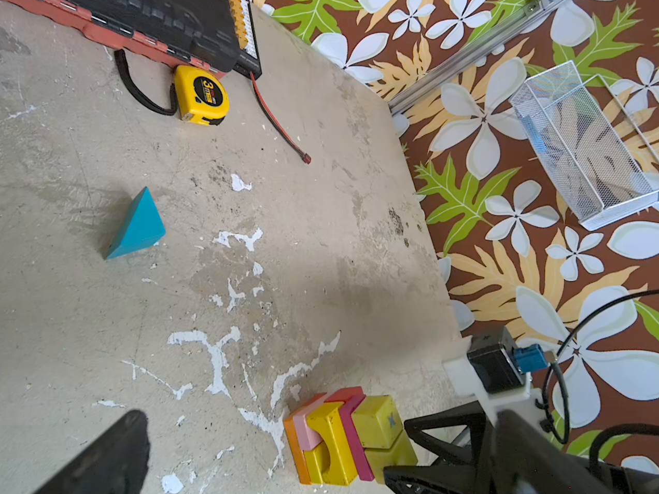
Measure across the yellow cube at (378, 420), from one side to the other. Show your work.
Physical span ≈ 3.9 cm
Opposite edges: (356, 429), (398, 414)
Span in the image = sqrt((398 - 356)^2 + (429 - 414)^2) = 45 px
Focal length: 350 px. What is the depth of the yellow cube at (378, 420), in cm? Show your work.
Depth = focal length * physical span / span in the image = 350 * 3.9 / 45 = 30.3 cm
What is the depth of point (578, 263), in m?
0.693
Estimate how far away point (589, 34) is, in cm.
70.7
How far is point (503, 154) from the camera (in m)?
0.801
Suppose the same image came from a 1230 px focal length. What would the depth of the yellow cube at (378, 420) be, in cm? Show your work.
Depth = focal length * physical span / span in the image = 1230 * 3.9 / 45 = 106.6 cm
